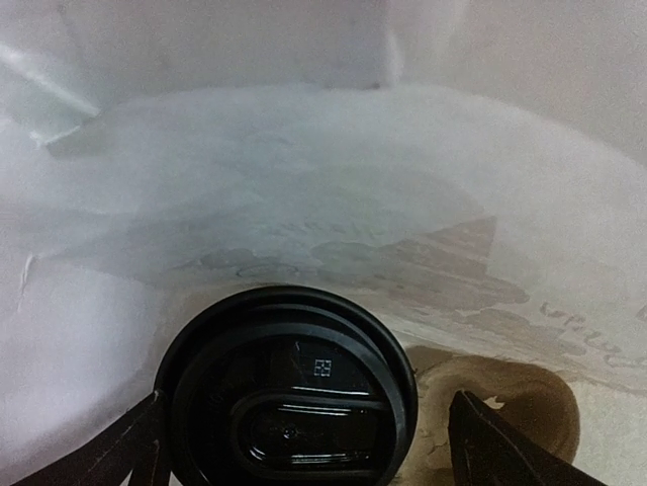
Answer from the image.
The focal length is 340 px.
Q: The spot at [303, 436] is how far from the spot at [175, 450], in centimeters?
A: My estimate is 4.1 centimeters.
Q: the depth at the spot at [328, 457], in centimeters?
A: Around 9.6 centimeters.
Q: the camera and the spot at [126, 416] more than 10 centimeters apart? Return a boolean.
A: False
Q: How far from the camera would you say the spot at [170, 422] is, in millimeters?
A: 87 millimeters from the camera.
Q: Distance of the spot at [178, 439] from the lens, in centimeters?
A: Roughly 8.6 centimeters from the viewpoint.
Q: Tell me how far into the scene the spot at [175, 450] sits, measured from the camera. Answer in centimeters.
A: Its depth is about 8.5 centimeters.
